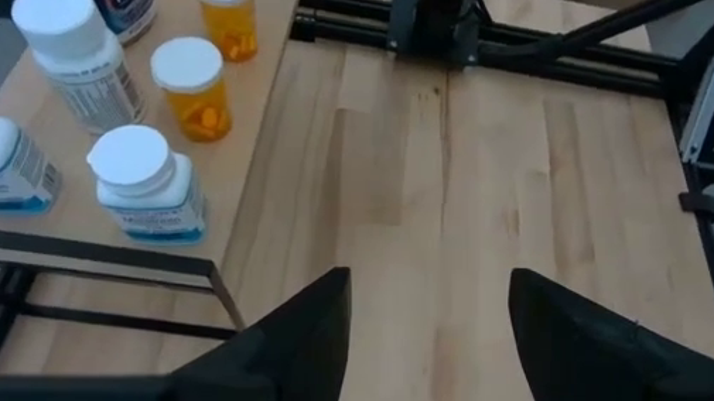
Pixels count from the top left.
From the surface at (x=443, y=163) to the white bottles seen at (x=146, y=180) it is 37 centimeters.
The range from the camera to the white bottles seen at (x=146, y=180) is 25 centimeters.
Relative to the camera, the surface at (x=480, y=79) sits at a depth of 63 centimeters.
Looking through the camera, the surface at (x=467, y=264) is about 49 centimeters away.
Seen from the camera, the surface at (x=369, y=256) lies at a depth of 49 centimeters.
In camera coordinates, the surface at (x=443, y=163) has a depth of 56 centimeters.
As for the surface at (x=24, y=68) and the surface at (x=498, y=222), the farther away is the surface at (x=498, y=222).
